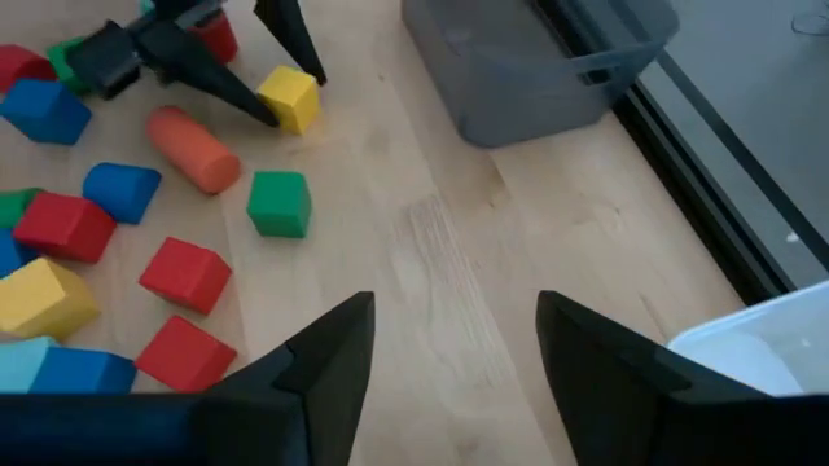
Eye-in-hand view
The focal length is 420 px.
Seen in the photo, is the yellow block at 47,303 positioned left or right of the white bin at 764,344? Left.
Imagine someone sliding the yellow cube at 289,91 over to the yellow block at 47,303. Right or left, in the image? Left.
To get to the white bin at 764,344, does the yellow cube at 289,91 need to travel up or down in the frame? Down.
